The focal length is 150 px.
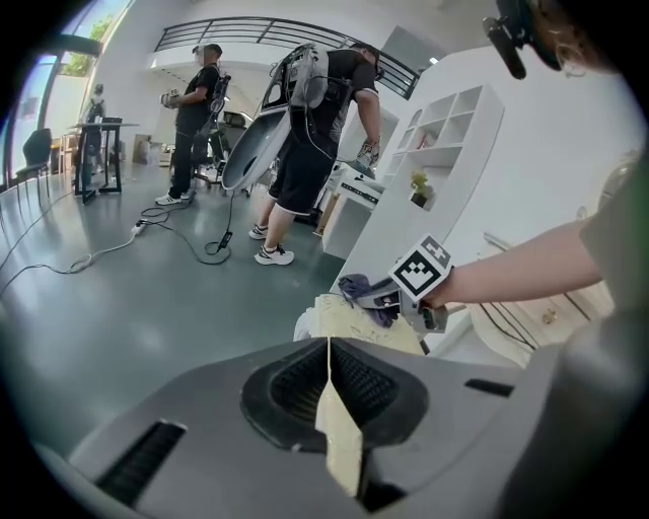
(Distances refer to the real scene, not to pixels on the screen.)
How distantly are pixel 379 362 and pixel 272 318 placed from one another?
29.00 inches

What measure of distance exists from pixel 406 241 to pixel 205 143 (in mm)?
2772

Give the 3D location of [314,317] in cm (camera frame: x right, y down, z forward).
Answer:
(-2.2, 12.3, 31.1)

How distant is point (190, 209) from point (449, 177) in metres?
2.17

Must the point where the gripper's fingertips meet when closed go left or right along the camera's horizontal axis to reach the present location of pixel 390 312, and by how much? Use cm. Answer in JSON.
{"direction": "right", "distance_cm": 13.4}

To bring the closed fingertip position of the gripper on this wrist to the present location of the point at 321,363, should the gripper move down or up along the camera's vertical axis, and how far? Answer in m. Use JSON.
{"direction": "down", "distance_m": 0.020}

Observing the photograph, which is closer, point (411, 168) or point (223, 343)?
point (223, 343)

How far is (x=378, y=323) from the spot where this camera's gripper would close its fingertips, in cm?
24.2

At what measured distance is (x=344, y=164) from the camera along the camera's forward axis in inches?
75.83

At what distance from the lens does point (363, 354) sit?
78mm

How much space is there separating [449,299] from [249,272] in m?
0.97

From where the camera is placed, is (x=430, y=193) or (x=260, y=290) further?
(x=430, y=193)

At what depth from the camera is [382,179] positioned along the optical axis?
1548mm

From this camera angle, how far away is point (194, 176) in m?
1.82

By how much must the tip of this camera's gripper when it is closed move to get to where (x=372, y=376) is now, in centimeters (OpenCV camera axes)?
(1.5, 0.5, -4.7)

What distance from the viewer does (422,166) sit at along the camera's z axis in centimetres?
124.8

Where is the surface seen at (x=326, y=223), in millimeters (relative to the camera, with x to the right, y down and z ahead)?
(8, -454, 1874)

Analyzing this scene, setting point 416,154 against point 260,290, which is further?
point 416,154

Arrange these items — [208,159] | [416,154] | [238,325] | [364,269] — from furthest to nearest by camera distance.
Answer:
[208,159], [416,154], [364,269], [238,325]

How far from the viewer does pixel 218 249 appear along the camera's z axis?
0.91 meters

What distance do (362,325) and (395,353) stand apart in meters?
0.23

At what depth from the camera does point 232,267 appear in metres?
0.87

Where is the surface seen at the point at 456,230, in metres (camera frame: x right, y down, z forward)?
(0.885, -0.197, 0.834)

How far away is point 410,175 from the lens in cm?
129.2

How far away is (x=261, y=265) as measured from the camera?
1.01 m

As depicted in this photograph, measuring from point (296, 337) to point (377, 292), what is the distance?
288 mm

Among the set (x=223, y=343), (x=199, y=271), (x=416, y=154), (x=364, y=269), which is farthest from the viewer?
(x=416, y=154)
